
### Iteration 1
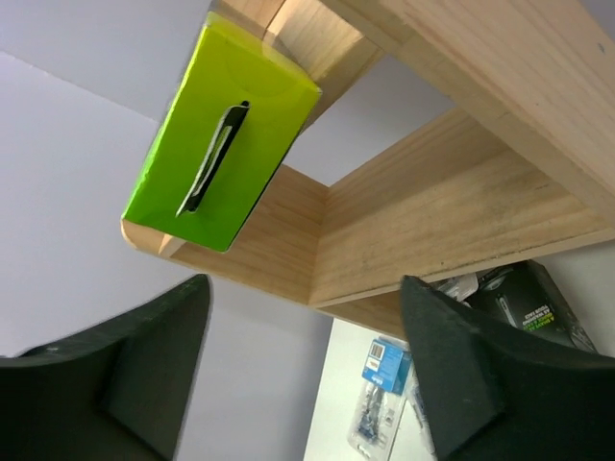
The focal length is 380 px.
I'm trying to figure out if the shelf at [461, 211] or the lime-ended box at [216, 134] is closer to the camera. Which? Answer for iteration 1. lime-ended box

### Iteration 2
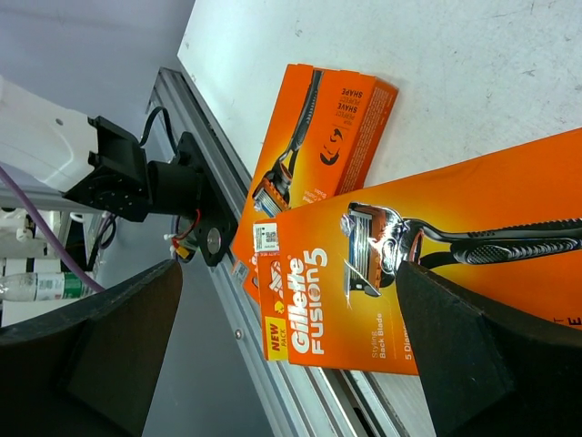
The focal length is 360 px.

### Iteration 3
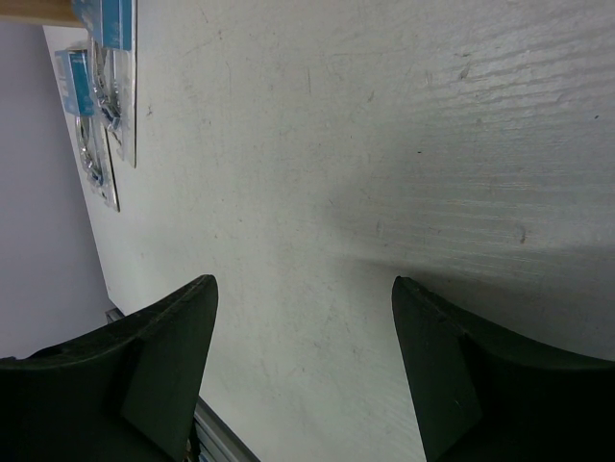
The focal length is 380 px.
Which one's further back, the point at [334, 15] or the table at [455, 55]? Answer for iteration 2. point at [334, 15]
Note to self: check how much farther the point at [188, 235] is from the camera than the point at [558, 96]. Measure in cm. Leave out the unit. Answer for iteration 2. 28.6

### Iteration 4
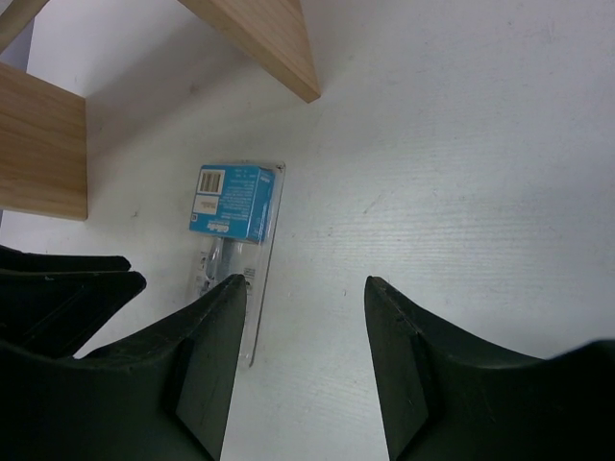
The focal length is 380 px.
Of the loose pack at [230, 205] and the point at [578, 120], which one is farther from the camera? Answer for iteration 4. loose pack at [230, 205]

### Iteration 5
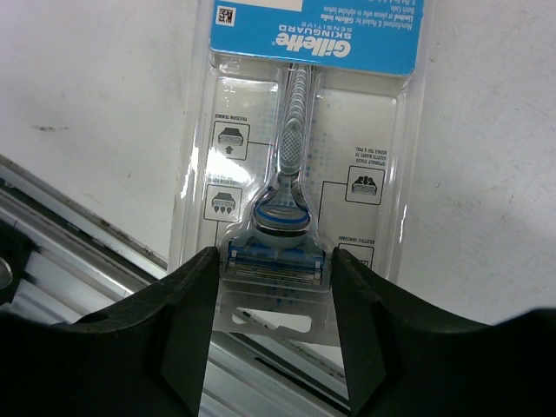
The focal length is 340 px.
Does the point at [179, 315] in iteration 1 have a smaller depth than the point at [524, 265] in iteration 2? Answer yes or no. Yes.
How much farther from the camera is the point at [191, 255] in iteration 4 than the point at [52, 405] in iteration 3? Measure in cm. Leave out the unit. 35.5
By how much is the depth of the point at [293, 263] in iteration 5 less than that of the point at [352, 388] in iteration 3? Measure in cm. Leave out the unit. 5.4
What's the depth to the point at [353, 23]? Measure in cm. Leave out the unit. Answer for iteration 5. 13.0
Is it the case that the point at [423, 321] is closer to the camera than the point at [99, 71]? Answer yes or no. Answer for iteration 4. Yes.
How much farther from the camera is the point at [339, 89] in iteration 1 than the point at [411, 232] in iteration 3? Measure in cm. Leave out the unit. 3.4
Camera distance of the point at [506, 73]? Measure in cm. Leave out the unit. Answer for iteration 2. 18.7
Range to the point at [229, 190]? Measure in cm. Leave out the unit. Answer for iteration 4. 36.2
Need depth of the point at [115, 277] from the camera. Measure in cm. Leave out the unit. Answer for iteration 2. 74.5
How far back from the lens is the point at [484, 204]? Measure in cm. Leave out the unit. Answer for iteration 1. 33.4
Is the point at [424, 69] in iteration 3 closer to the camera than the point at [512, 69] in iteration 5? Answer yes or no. Yes.
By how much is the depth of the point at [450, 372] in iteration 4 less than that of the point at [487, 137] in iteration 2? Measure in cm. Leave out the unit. 13.5
